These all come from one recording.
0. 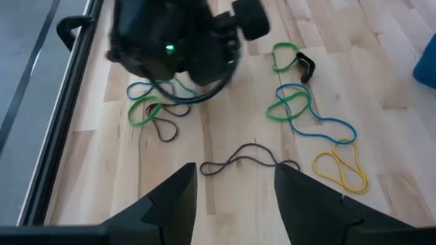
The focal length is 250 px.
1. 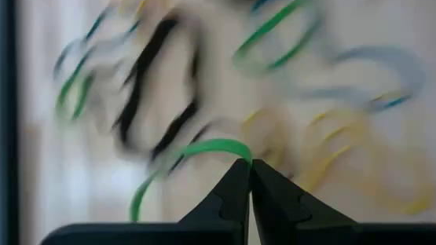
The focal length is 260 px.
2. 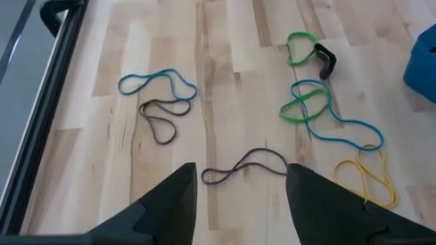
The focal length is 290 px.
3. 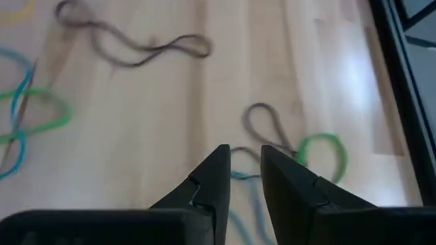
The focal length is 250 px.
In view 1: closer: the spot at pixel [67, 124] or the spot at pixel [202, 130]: the spot at pixel [202, 130]
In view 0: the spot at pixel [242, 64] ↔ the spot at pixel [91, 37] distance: 0.330 metres
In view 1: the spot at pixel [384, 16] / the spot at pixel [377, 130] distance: 0.079 metres
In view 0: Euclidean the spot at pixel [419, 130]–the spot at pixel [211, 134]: 0.287 metres
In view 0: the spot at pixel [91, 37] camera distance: 0.526 metres
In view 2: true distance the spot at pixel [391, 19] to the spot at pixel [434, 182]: 0.263 metres
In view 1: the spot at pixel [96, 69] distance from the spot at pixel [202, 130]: 0.163 metres
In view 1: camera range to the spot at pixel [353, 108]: 0.173 metres
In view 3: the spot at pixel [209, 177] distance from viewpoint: 0.076 metres
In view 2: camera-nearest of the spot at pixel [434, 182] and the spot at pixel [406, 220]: the spot at pixel [406, 220]
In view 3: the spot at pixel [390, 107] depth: 0.282 metres
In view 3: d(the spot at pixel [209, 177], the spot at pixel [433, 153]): 0.284 metres
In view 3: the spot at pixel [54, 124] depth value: 0.185 metres
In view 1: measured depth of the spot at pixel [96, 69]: 0.300 metres
